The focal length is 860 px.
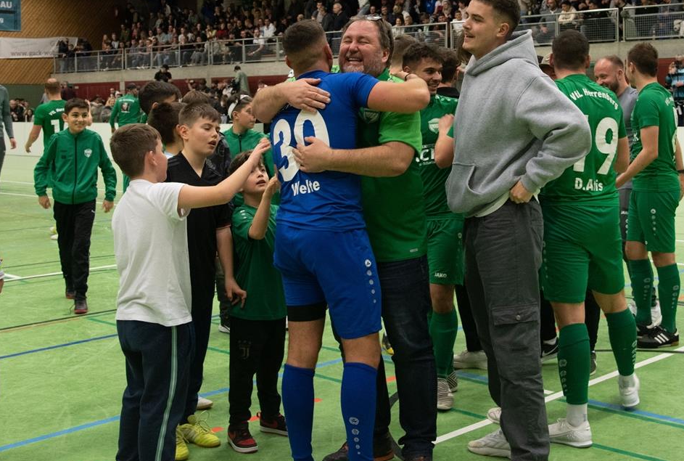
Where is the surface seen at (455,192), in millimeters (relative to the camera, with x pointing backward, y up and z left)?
(-3921, 176, -516)

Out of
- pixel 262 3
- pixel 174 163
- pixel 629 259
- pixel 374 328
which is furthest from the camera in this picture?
pixel 262 3

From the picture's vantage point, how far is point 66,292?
8.32 meters

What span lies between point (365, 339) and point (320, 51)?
126 centimetres

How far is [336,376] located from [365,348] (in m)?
2.11

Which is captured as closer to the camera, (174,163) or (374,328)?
(374,328)

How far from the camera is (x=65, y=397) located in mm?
5353

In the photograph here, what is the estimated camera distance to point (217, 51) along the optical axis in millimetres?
29777

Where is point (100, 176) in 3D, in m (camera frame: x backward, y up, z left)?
(-20.13, 1.28, 5.68)

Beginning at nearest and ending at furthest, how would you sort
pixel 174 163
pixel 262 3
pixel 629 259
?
pixel 174 163, pixel 629 259, pixel 262 3

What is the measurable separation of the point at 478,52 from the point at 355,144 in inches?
30.1

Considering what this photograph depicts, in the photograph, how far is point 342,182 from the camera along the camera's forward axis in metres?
3.66

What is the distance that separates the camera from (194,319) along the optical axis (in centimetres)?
446

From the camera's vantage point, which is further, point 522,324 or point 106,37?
point 106,37

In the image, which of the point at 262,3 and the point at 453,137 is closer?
the point at 453,137

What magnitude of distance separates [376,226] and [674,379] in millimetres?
2729

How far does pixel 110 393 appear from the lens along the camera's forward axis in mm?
5425

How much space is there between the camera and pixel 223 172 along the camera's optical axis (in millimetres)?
6359

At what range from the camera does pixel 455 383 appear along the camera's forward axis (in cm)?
531

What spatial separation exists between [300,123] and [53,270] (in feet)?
22.8

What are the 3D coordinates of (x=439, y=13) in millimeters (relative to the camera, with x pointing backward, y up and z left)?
(-24796, 6283, -2815)

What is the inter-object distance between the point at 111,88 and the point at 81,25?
9.54m

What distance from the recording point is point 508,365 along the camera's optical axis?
3.82m
